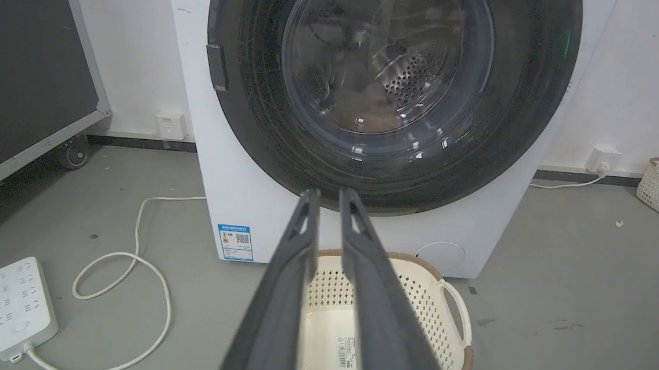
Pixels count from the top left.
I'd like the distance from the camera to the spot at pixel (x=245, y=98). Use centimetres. About 42.6 cm from the camera.
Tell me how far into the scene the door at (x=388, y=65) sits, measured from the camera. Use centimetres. About 45.1 cm.
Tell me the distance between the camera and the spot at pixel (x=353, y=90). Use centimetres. I'd say 47.8 cm.
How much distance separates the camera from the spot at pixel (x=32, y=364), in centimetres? It's about 48.8 cm away.
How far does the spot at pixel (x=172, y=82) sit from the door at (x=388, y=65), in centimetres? Approximately 89.2 cm.
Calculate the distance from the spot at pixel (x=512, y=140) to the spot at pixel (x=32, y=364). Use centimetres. About 90.9 cm apart.
